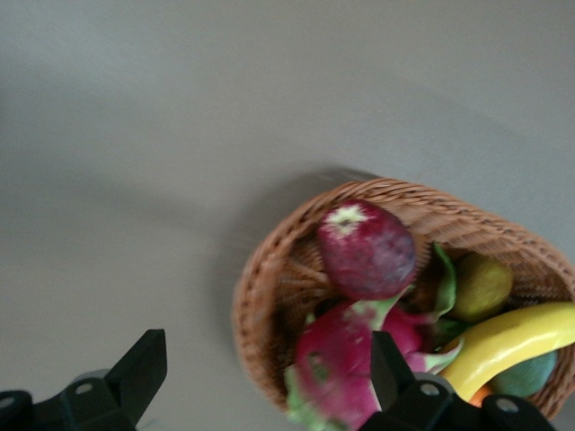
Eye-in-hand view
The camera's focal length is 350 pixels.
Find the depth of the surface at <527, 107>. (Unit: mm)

339

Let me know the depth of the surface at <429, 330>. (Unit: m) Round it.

0.30

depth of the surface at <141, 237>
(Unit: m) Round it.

0.32

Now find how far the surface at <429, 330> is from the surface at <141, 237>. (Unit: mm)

274

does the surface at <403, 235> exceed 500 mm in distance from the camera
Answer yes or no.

no

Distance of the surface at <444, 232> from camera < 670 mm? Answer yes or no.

yes

